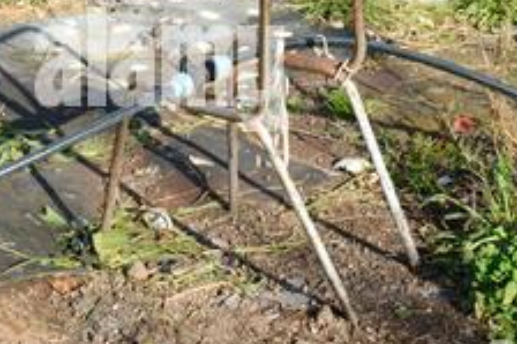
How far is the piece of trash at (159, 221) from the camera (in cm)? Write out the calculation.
Opposite edges: (142, 219), (172, 219)
True span ≈ 9.1 cm
Span in pixels = 172 − 142 = 30 px
Focal length ≈ 1220 px
Depth = focal length × true span / span in pixels = 1220 × 9.1 / 30 = 370.1 cm
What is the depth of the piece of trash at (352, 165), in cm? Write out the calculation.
Opposite edges: (333, 167), (372, 164)
True span ≈ 13.3 cm
Span in pixels = √((372 − 333)² + (167 − 164)²) = 39 px
Depth = focal length × true span / span in pixels = 1220 × 13.3 / 39 = 416.1 cm
